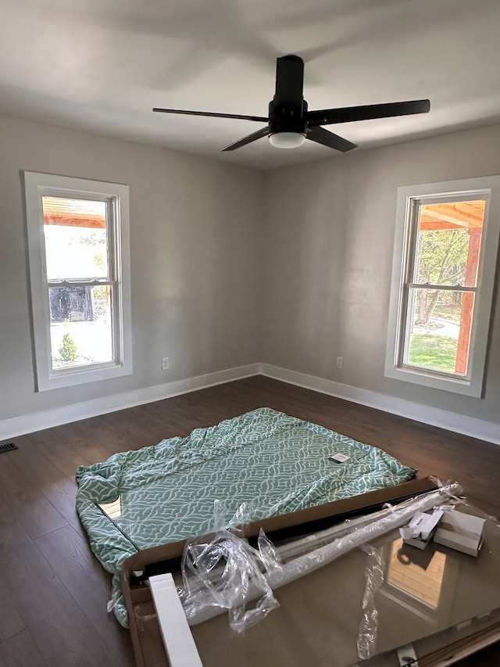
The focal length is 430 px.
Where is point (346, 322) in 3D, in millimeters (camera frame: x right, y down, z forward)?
(1016, -115, 4488)

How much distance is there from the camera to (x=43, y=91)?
2.68m

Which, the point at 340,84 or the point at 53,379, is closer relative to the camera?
the point at 340,84

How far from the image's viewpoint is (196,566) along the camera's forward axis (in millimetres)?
1731

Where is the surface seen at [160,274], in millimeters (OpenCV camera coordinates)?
(-895, -586, 4262)

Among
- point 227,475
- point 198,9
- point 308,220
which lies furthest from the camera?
point 308,220

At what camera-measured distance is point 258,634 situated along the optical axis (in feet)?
4.72

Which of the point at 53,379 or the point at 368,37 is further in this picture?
the point at 53,379

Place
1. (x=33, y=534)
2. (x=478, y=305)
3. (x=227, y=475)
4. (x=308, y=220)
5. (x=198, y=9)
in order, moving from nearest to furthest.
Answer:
(x=198, y=9)
(x=33, y=534)
(x=227, y=475)
(x=478, y=305)
(x=308, y=220)

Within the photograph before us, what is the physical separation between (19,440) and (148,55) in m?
2.85

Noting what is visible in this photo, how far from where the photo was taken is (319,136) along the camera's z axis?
7.82 feet

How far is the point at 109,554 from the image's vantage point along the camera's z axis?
2.04 metres

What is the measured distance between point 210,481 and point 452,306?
101 inches

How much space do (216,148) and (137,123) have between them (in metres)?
0.95

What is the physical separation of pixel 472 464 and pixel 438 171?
93.7 inches

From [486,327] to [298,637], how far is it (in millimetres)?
2877

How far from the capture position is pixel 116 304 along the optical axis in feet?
13.2

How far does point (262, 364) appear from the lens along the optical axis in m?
5.43

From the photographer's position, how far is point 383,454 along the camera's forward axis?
122 inches

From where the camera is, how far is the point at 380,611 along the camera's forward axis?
1.53 meters

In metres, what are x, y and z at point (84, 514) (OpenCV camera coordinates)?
(-0.92, 1.00, 2.36)

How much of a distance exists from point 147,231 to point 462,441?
11.0ft

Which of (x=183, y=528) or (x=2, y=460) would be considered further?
(x=2, y=460)
